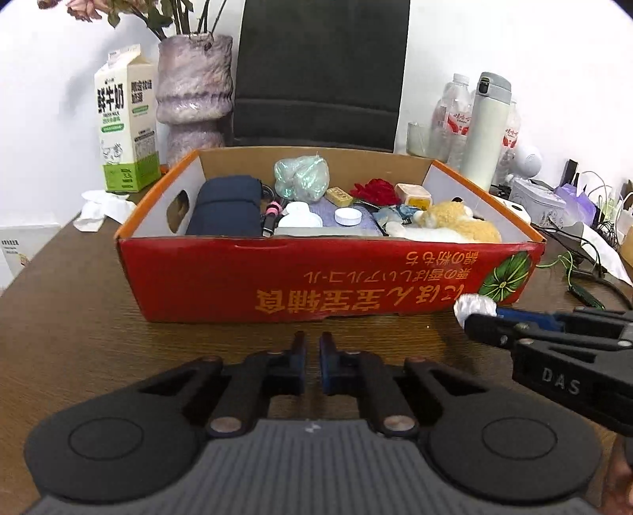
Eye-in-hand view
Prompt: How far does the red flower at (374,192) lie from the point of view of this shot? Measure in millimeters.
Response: approx. 345 mm

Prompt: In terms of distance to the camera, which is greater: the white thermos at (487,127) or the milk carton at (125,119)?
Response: the white thermos

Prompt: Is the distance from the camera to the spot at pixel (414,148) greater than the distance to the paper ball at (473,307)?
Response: yes

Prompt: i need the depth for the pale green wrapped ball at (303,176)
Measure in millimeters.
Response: approx. 310 mm

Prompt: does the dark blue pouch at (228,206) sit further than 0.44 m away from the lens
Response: no

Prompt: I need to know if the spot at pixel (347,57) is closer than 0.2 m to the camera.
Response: no

